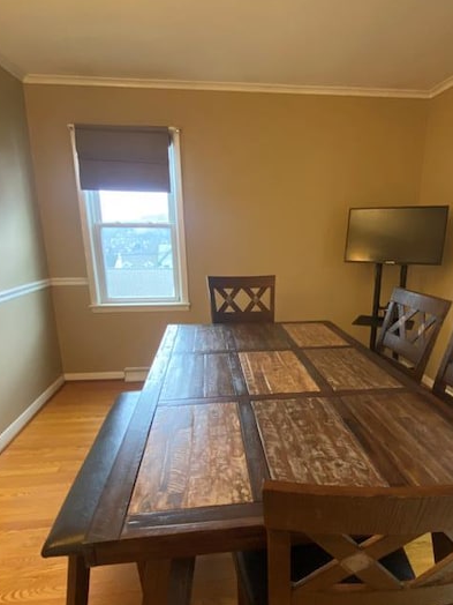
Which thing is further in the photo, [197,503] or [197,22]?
[197,22]

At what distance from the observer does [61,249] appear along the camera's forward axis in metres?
3.35

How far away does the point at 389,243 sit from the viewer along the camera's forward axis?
2.95 m

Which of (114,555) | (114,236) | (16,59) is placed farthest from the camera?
(114,236)

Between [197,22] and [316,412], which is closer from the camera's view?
[316,412]

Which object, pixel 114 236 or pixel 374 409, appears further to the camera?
pixel 114 236

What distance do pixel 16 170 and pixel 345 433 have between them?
292 cm

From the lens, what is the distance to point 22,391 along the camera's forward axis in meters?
2.78

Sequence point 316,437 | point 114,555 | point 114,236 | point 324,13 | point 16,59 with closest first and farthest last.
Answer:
1. point 114,555
2. point 316,437
3. point 324,13
4. point 16,59
5. point 114,236

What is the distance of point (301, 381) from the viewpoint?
1.40 metres

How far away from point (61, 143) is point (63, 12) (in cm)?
108

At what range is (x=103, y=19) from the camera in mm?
2319

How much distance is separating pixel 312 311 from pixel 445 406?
7.71 ft

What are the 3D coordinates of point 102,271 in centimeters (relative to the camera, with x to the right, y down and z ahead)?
(-104, -23, 344)

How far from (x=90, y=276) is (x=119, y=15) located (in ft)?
5.93

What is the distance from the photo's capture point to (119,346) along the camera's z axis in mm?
3492

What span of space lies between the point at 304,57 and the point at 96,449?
2.68 meters

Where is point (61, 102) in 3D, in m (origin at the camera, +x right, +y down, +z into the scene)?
(-1.20, -1.45, 3.17)

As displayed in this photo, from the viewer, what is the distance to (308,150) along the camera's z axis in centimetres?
328

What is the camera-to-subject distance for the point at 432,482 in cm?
80

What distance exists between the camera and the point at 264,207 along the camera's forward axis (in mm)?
3338

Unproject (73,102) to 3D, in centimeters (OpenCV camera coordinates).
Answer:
(-112, -146, 317)

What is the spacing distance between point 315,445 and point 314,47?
8.30ft
